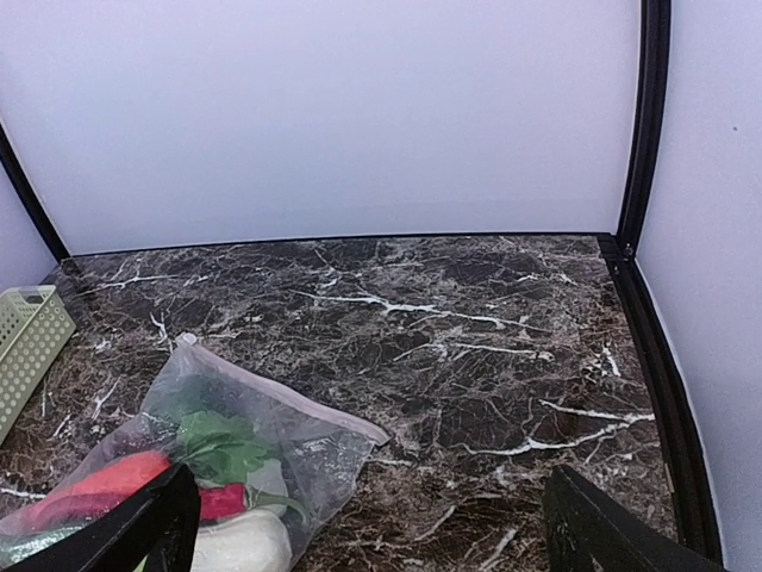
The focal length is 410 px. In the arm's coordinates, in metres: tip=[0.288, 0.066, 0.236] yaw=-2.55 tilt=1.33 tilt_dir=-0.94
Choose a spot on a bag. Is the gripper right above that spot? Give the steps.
Bag: at (256, 459)
Where the gripper would land: below the picture
Gap right in the picture: about -0.121 m
Gap up in the picture: about 0.103 m
Picture right, in the arm's axes = (cos(yaw), sin(yaw)) = (cos(-2.55), sin(-2.55)) = (-0.830, -0.558)
Picture up, in the arm's axes = (-sin(yaw), cos(yaw)) = (0.558, -0.830)
Move = gap right * picture right + gap up * picture up = -0.121 * (-0.830, -0.558) + 0.103 * (0.558, -0.830) = (0.158, -0.018) m
New position = tip + move = (0.288, 0.066) + (0.158, -0.018) = (0.446, 0.048) m
Length of the move = sqrt(0.158^2 + (-0.018)^2) = 0.159 m
Lined up (within 0.02 m)? 0.159 >= 0.02, so no
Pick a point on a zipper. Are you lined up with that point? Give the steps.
Zipper: at (286, 391)
Where the gripper would land: below the picture
Gap right in the picture: about -0.121 m
Gap up in the picture: about 0.200 m
Picture right, in the arm's axes = (cos(yaw), sin(yaw)) = (cos(-2.55), sin(-2.55)) = (-0.830, -0.558)
Picture up, in the arm's axes = (-sin(yaw), cos(yaw)) = (0.558, -0.830)
Move = gap right * picture right + gap up * picture up = -0.121 * (-0.830, -0.558) + 0.200 * (0.558, -0.830) = (0.212, -0.098) m
New position = tip + move = (0.288, 0.066) + (0.212, -0.098) = (0.500, -0.032) m
Length of the move = sqrt(0.212^2 + (-0.098)^2) = 0.234 m
Lined up (within 0.02 m)? 0.234 >= 0.02, so no
